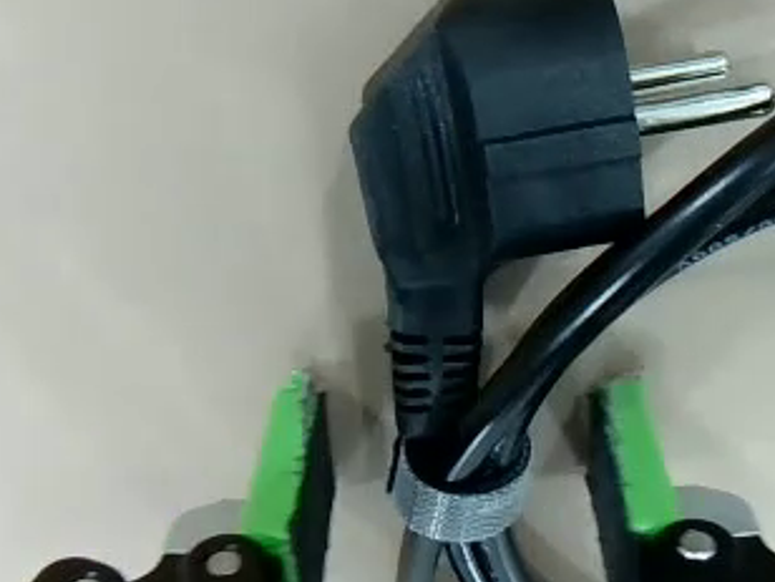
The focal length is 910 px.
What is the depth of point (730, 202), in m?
0.111
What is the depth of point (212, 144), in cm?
13.9
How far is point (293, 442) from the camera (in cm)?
13.1
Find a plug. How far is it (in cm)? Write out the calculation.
Pixel: (504, 122)
Edges: (368, 221), (639, 177)
Apparent size = √((639 − 368)² + (221 − 177)²) = 275 px
Actual size ≈ 3.5 cm
Depth = focal length × actual size / apparent size = 910 × 3.5 / 275 = 11.6 cm
